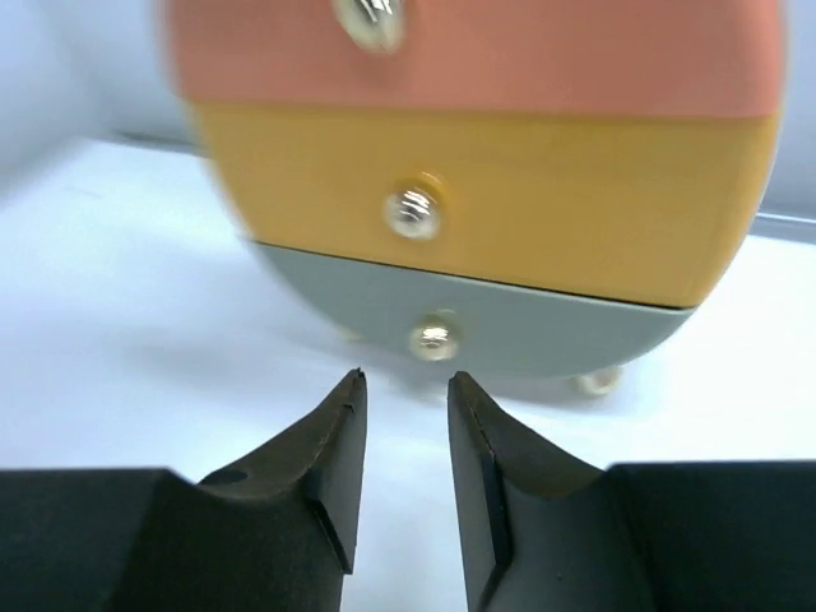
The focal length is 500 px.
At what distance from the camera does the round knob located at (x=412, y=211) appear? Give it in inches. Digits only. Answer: 7.5
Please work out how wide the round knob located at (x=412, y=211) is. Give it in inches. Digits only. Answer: 0.9
